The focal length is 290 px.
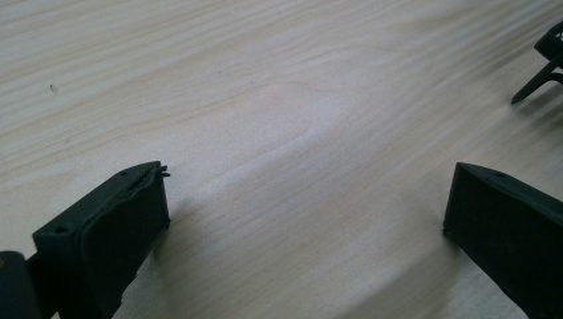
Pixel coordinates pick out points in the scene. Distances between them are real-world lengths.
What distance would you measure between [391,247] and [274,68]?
0.09 meters

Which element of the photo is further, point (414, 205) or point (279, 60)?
point (279, 60)

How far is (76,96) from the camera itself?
0.12 meters

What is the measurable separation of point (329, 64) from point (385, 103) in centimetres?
3.1

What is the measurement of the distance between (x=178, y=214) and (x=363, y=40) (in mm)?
113

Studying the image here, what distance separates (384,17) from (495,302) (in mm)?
129

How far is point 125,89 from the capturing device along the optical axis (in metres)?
0.12

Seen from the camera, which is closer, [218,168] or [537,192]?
[537,192]

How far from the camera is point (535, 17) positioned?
14.5cm

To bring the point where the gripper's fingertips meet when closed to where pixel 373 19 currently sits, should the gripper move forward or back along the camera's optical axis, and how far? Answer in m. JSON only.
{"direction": "forward", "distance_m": 0.029}

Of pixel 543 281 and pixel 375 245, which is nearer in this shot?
pixel 543 281

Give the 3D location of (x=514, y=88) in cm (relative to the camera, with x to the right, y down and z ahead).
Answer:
(10.3, -3.2, 12.6)

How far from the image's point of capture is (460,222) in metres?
0.08

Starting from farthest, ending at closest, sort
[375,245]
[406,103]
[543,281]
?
[406,103], [375,245], [543,281]

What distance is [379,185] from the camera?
0.11 metres

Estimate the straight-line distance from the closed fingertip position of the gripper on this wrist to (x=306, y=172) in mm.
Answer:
5

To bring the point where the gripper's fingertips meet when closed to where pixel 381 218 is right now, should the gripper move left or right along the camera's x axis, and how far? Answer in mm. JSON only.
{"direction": "right", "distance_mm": 26}

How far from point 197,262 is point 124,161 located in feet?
0.16

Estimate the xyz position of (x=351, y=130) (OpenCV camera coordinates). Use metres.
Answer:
(0.028, -0.012, 0.116)

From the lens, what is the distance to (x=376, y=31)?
0.457 ft

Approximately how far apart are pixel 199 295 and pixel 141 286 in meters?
0.02

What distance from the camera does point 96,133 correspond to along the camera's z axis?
0.11 meters

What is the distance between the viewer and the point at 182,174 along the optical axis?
0.354ft

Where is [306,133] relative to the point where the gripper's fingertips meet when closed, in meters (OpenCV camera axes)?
(0.000, -0.018, 0.002)

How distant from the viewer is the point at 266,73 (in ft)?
0.42

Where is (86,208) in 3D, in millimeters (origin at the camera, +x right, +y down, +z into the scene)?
(-42, 10, 62)

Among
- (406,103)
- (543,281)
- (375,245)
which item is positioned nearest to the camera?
(543,281)
